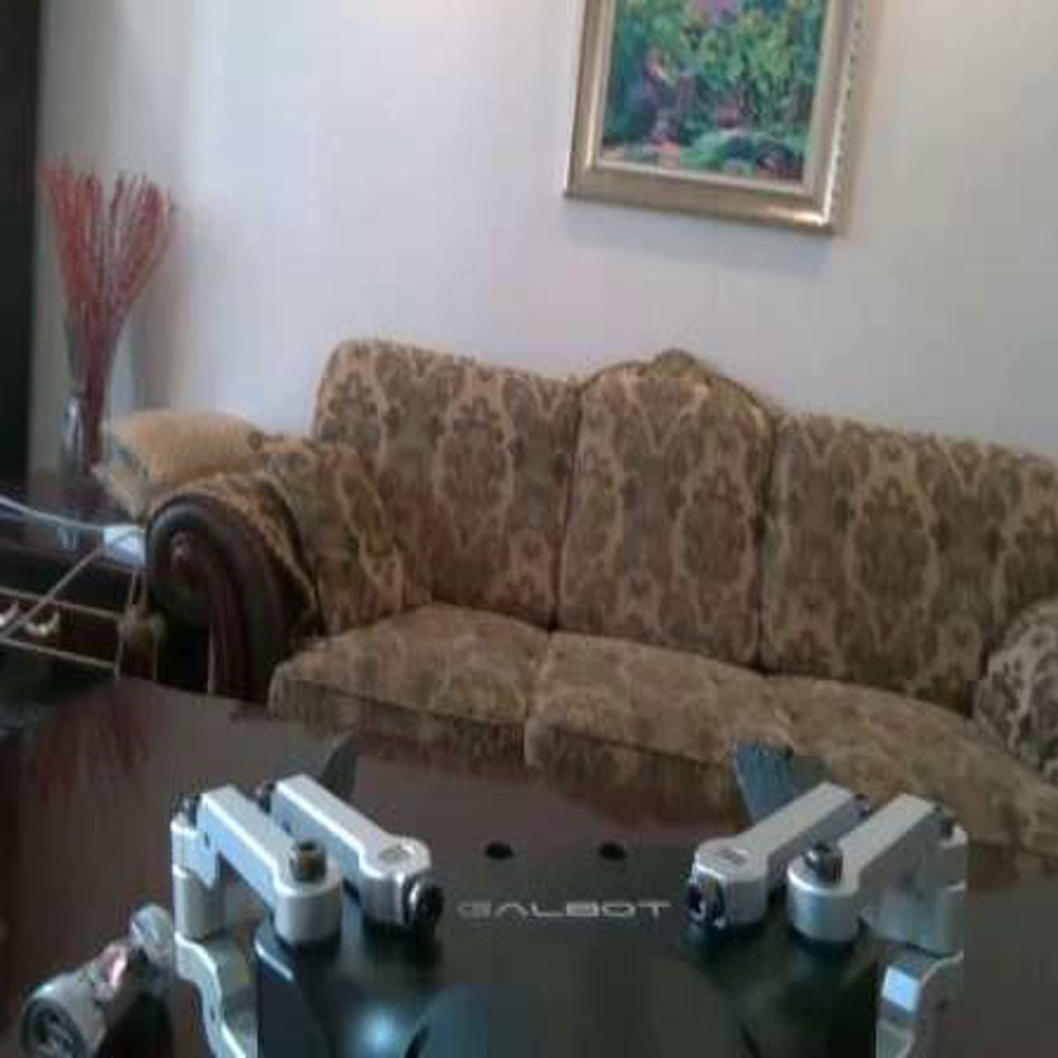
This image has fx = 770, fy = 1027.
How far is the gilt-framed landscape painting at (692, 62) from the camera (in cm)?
226.7
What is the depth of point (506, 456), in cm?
216.9
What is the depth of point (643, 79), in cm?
234.8
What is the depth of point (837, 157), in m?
2.273
